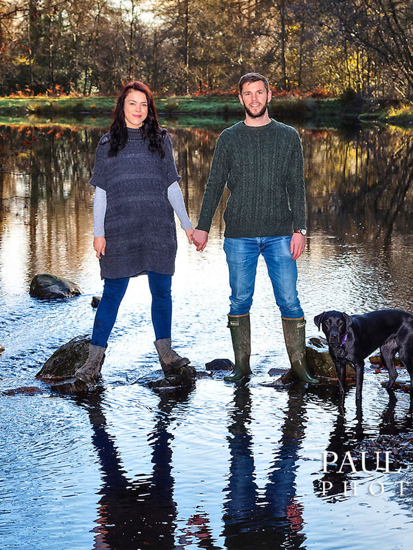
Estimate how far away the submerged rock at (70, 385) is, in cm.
575.4
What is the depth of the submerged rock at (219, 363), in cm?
621.9
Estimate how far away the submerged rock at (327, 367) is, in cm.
598.0
